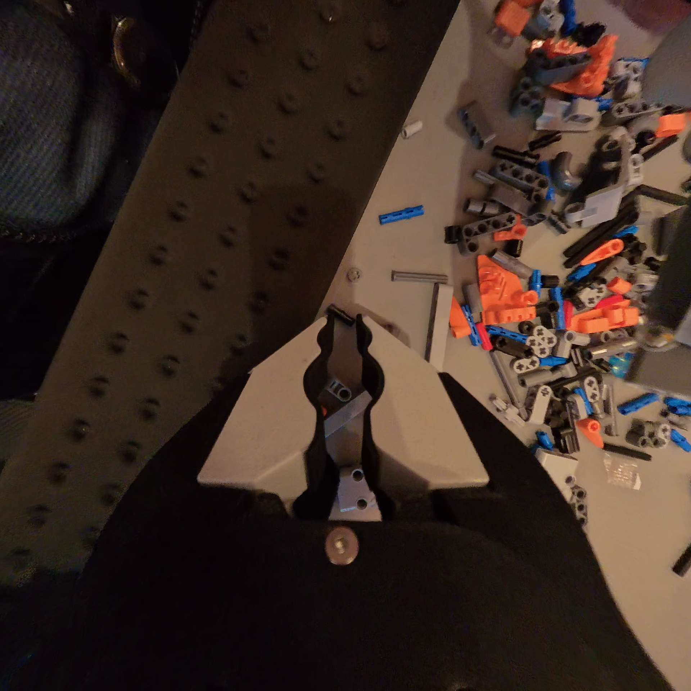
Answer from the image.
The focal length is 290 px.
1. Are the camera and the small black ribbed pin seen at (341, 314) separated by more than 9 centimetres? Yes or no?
yes
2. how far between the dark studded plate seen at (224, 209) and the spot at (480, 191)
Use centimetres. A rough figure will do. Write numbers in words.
fourteen centimetres
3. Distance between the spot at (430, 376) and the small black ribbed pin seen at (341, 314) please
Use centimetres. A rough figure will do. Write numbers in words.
seven centimetres
